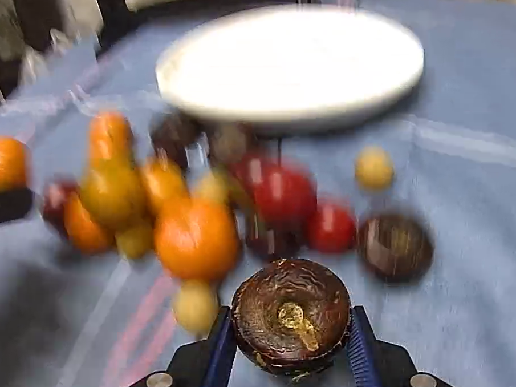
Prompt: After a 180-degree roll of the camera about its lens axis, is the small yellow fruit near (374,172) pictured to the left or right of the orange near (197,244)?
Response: left

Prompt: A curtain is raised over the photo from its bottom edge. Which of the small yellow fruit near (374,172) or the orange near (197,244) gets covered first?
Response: the orange

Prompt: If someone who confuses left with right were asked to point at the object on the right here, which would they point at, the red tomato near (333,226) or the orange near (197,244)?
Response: the orange

